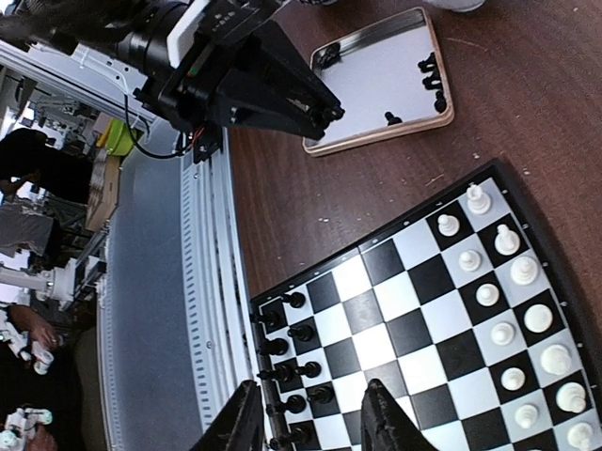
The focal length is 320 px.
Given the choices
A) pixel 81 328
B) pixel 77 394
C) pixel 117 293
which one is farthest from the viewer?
pixel 81 328

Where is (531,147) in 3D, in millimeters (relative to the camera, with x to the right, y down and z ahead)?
(188, -63, 215)

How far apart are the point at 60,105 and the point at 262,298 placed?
136.2 centimetres

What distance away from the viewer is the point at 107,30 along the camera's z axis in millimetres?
146

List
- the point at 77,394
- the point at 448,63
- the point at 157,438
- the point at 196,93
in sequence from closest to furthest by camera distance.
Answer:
the point at 196,93
the point at 448,63
the point at 157,438
the point at 77,394

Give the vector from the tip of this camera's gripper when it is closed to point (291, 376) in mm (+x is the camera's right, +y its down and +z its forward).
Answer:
(-16, 90, 187)

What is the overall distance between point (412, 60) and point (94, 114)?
1317 millimetres

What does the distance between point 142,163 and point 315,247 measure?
0.59 metres

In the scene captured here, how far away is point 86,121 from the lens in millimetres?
1111

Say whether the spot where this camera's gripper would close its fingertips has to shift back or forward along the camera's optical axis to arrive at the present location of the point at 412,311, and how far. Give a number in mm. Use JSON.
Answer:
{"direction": "forward", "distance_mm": 140}

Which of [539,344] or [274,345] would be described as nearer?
[539,344]

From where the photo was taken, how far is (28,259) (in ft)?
7.02

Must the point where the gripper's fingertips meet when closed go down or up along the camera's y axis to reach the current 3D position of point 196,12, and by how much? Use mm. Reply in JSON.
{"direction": "up", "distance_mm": 145}

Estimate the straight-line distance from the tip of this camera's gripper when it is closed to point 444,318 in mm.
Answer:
160

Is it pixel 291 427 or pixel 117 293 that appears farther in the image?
pixel 117 293

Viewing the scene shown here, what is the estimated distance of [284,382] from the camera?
0.931 feet

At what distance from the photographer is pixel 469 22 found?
0.905ft

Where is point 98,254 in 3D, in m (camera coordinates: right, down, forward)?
(-0.586, 0.087, 0.769)

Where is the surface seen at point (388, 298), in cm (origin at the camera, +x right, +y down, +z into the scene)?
(6.7, 6.0, 24.7)

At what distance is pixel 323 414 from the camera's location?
0.25 m

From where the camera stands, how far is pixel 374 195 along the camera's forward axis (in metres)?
0.30

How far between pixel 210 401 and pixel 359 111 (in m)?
0.40

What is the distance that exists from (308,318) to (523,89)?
0.29 meters

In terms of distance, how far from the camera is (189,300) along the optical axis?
1.425 ft

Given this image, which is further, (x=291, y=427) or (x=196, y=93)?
(x=291, y=427)

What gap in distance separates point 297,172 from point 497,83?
0.24m

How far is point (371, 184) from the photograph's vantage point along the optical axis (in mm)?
306
